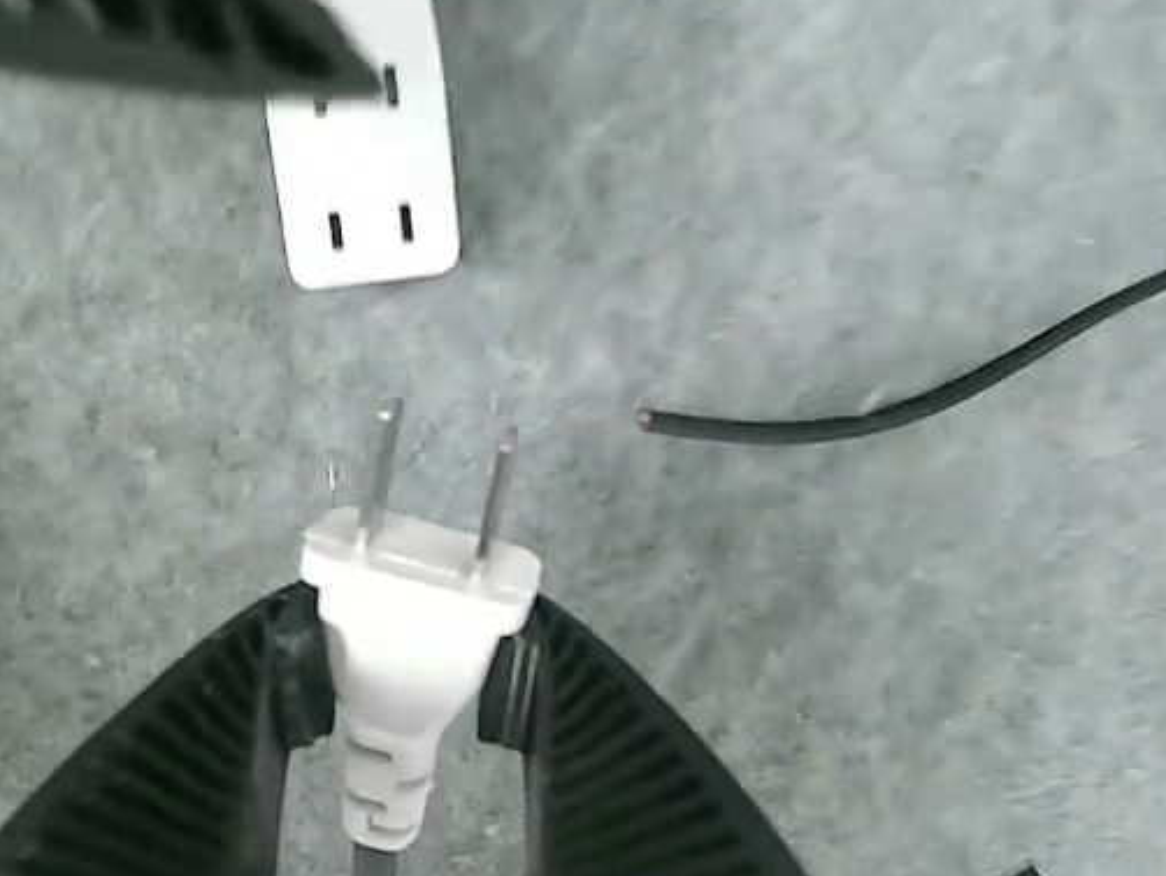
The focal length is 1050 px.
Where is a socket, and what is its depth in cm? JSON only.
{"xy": [365, 184], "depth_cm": 19.4}
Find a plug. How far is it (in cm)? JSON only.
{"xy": [398, 602], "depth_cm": 12.0}
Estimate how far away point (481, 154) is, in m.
0.21
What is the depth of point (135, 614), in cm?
23.2
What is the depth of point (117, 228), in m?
0.20
